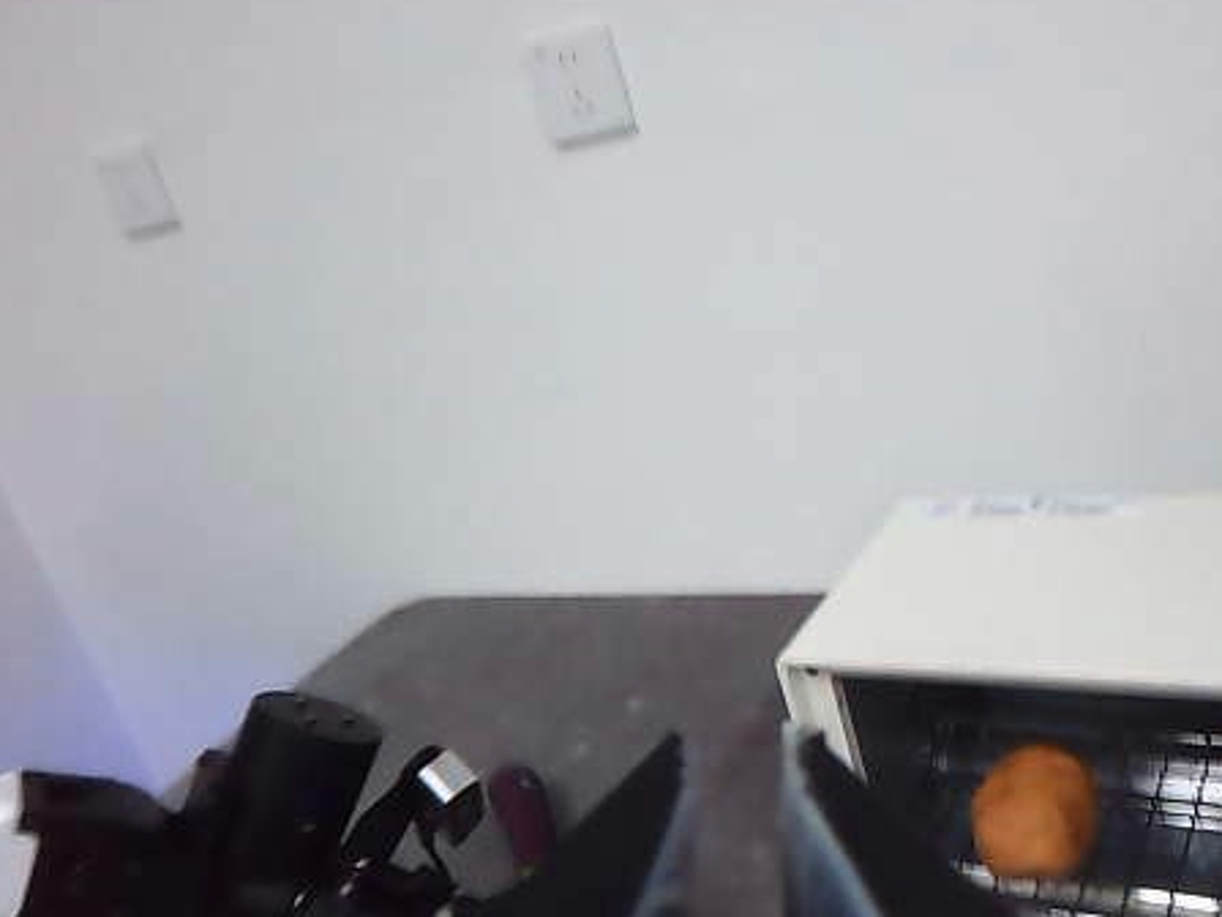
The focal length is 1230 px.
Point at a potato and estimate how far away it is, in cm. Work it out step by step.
Pixel: (1037, 809)
Endpoints: (1035, 743), (1035, 880)
Size in the image = 880 - 743 = 137 px
Actual size ≈ 7.7 cm
Distance from the camera = focal length · actual size / size in the image = 1230 · 7.7 / 137 = 69.1 cm
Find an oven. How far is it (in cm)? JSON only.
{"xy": [1168, 588], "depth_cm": 67.7}
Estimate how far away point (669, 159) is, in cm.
104.9
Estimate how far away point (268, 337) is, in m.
1.312
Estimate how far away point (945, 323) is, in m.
1.026
